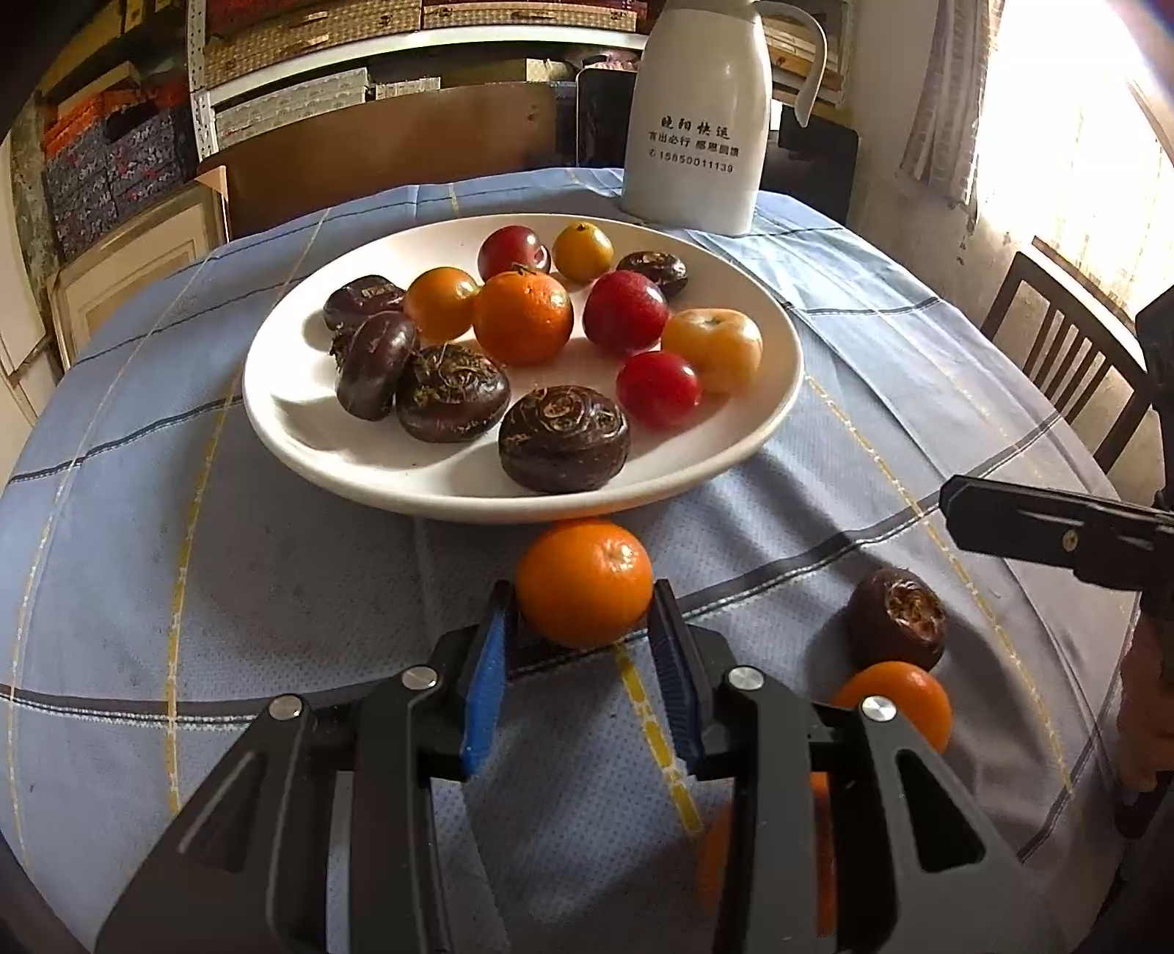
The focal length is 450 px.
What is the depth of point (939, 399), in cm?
22.5
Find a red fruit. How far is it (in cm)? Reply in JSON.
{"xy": [625, 312], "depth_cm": 18.1}
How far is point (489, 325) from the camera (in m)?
0.175
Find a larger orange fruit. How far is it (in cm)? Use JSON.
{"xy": [585, 577], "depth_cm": 10.0}
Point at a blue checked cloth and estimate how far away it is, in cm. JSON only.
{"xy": [588, 839], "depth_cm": 8.9}
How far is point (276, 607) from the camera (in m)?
0.123
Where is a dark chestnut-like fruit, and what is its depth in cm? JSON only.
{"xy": [564, 439], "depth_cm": 13.5}
